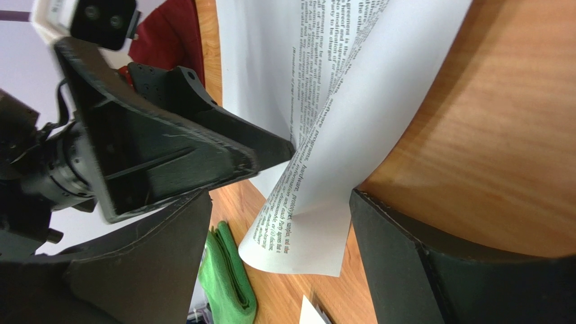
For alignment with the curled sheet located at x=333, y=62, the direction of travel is right.
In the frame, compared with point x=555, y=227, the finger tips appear higher.
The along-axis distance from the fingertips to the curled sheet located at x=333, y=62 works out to 5.4 centimetres.
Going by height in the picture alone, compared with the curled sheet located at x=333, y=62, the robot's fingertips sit lower.
